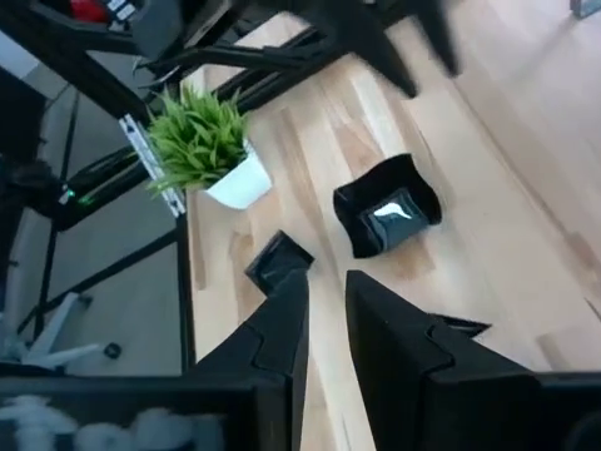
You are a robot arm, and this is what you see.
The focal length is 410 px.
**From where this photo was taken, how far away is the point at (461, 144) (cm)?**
~40.2 cm

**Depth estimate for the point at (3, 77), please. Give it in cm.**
~304.1 cm

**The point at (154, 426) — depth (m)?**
~0.033 m

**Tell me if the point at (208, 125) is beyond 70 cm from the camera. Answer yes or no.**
no

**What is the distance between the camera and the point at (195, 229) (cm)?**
~54.2 cm

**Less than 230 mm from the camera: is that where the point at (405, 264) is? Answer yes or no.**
no

